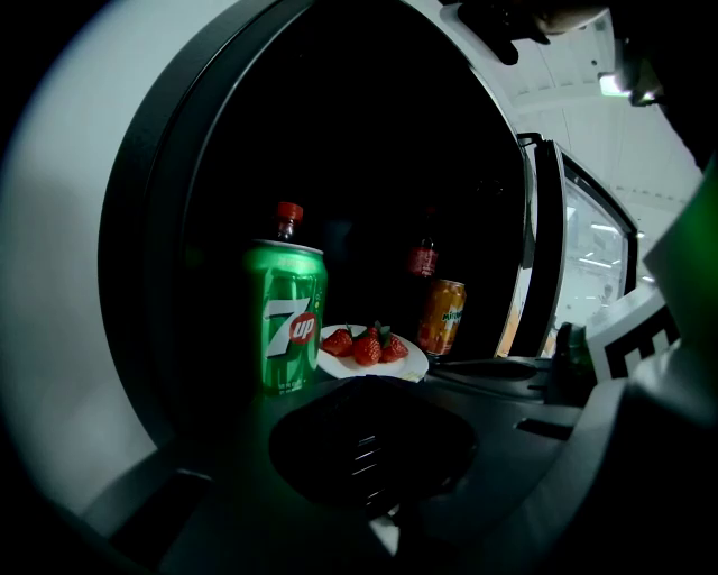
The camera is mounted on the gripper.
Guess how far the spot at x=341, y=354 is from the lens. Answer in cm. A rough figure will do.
The camera is 18 cm from the spot at x=341, y=354.
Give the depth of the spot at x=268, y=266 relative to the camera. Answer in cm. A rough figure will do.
It's 8 cm away.
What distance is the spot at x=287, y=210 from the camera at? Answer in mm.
143 mm from the camera.
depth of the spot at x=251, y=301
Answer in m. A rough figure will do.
Looks like 0.08 m.
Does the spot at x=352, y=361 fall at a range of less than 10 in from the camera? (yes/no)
yes
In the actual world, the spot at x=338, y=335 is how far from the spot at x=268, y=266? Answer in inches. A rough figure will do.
Looks like 5 in.
